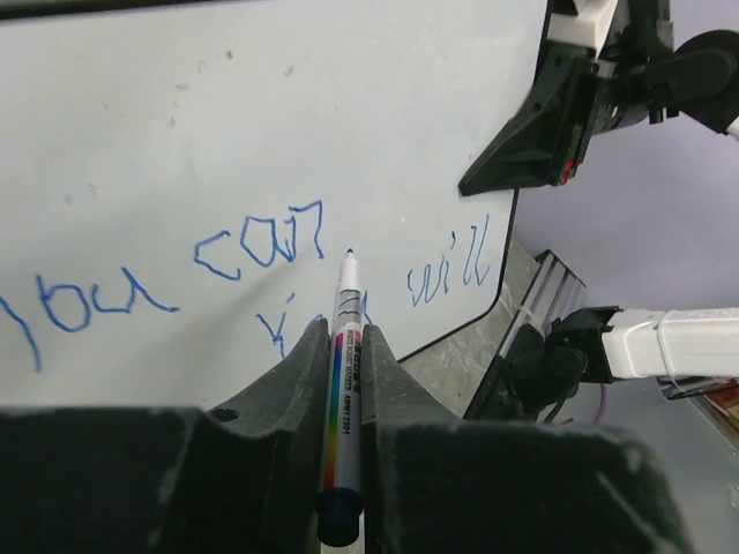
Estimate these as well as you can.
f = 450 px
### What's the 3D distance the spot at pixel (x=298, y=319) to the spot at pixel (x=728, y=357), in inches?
Approx. 14.5 in.

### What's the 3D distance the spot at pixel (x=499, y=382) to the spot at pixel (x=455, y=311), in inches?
Approx. 6.9 in.

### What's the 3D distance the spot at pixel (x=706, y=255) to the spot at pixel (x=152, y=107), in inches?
Approx. 29.3 in.

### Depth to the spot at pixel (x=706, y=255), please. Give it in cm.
Approx. 65.2 cm.

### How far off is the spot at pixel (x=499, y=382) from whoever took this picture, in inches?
Approx. 21.8 in.

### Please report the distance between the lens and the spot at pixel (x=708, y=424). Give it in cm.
Approx. 76.9 cm.

